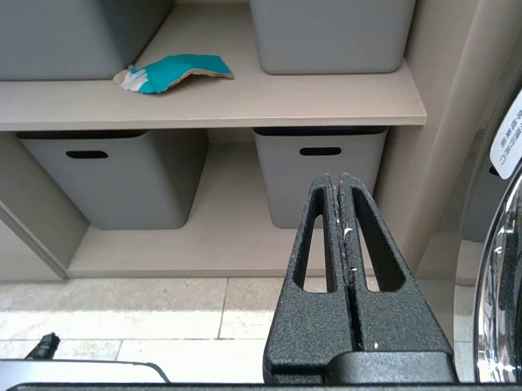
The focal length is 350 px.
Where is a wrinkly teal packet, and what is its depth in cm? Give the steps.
Position in the image: (172, 72)
Endpoints: (120, 84), (223, 61)
Span in the image = √((223 - 120)² + (84 - 61)²) = 106 px
True span ≈ 17.0 cm
Depth = focal length × true span / span in the image = 350 × 17.0 / 106 = 56.1 cm
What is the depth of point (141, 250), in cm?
83.9
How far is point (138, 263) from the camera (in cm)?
81.5
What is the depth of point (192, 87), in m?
0.554
